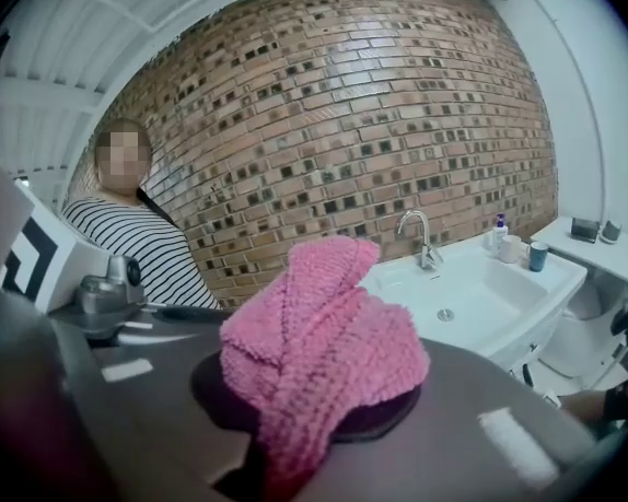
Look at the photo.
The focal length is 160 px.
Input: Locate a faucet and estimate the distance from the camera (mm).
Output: (428,257), 584 mm
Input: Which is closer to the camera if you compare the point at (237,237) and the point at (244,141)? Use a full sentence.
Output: Measured from the camera, the closer of the point at (237,237) and the point at (244,141) is the point at (244,141).
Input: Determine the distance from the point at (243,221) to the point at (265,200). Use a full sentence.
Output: The real-world distance between the point at (243,221) and the point at (265,200) is approximately 141 mm.
